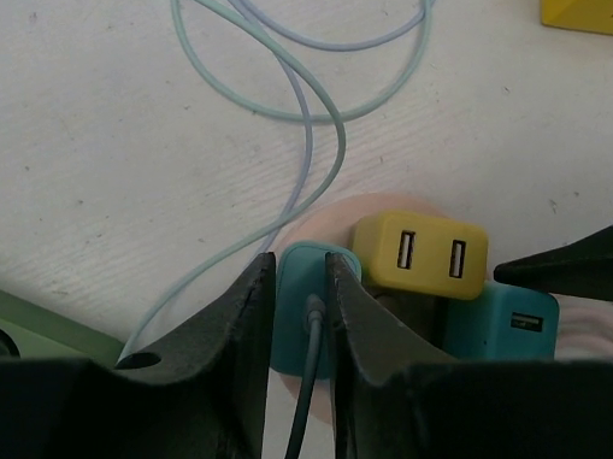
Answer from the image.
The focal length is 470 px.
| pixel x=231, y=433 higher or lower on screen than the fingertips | lower |
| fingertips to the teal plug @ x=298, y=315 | 0.7 in |
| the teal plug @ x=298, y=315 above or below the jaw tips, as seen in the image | below |
